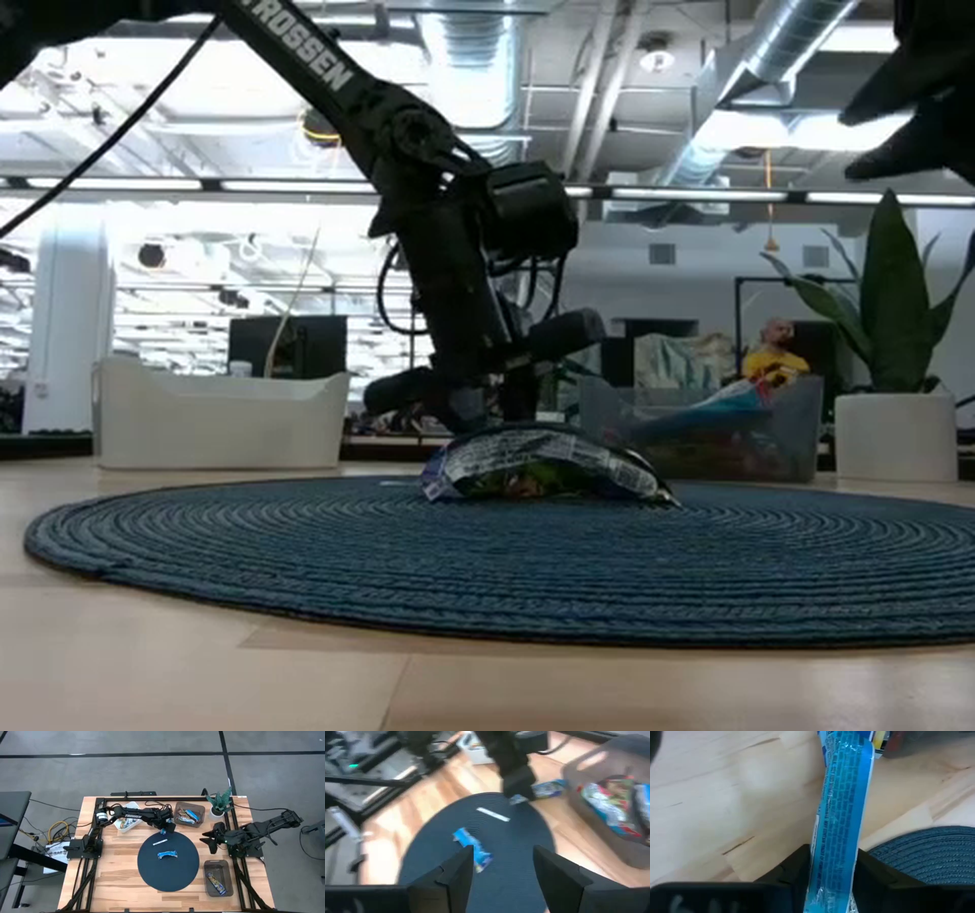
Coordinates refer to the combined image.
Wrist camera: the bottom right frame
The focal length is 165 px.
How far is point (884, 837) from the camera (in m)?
0.123
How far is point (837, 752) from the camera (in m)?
0.077
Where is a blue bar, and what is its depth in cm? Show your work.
Location: (840, 817)
Opposite edges: (816, 820), (861, 826)
Size in pixels = √((861 - 816)² + (826 - 820)²) = 45 px
Actual size ≈ 2.2 cm
Depth = focal length · actual size / size in pixels = 165 · 2.2 / 45 = 8.1 cm
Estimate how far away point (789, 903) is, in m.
0.054
